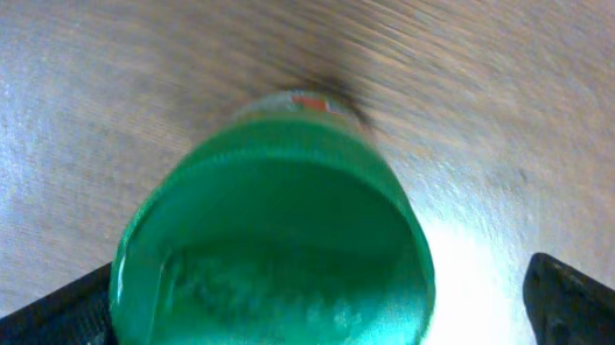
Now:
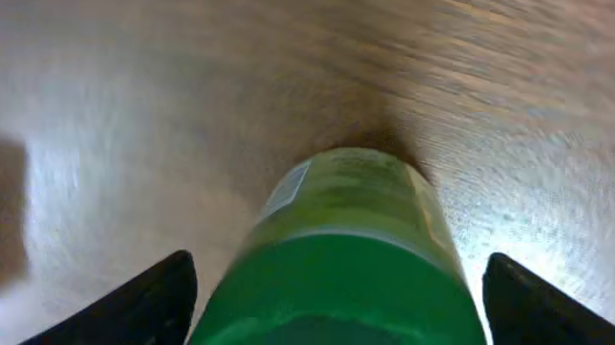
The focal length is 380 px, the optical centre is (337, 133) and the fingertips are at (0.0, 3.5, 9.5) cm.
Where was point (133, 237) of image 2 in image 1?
[47, 241]
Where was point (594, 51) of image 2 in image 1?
[470, 97]
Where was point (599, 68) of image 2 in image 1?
[473, 110]
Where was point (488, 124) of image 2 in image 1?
[387, 150]
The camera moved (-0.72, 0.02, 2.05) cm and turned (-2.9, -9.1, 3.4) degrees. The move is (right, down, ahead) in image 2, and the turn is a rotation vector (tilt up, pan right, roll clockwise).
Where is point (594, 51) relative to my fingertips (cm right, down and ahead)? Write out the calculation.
Same point in image 1: (470, 97)
Lens distortion: small
Corrected for the turn = (470, 97) rotated by (2.9, 9.1, -3.4) degrees = (540, 64)
Shift in x = 540 - 594 = -54 px
Pixels from centre = 540 - 337 = 203 px
Depth = (focal length * move right - pixels from centre * move ahead) / shift = (380 * (-0.72) - 203 * 2.05) / (-54) = (-273.6 - 416.15) / (-54) = -689.75 / (-54) = 12.8 cm
Right of the camera = (x - centre x) * depth / focal length = (594 - 337) * 12.8 / 380 = 8.7 cm
Down from the camera = (y - centre y) * depth / focal length = (51 - 133) * 12.8 / 380 = -2.8 cm
From the fingertips = (right, down, depth) - fingertips = (8.7, -2.8, 12.8) - (0.0, 3.5, 9.5) = (8.7, -6.3, 3.3) cm
Is that point where the fingertips would close? no
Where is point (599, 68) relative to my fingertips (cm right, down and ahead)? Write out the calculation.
Same point in image 1: (473, 110)
Lens distortion: small
Corrected for the turn = (473, 110) rotated by (2.9, 9.1, -3.4) degrees = (544, 78)
Shift in x = 544 - 599 = -55 px
Pixels from centre = 544 - 337 = 207 px
Depth = (focal length * move right - pixels from centre * move ahead) / shift = (380 * (-0.72) - 207 * 2.05) / (-55) = (-273.6 - 424.35) / (-55) = -697.95 / (-55) = 12.7 cm
Right of the camera = (x - centre x) * depth / focal length = (599 - 337) * 12.7 / 380 = 8.8 cm
Down from the camera = (y - centre y) * depth / focal length = (68 - 133) * 12.7 / 380 = -2.2 cm
From the fingertips = (right, down, depth) - fingertips = (8.8, -2.2, 12.7) - (0.0, 3.5, 9.5) = (8.8, -5.7, 3.2) cm
Is that point where the fingertips would close? no
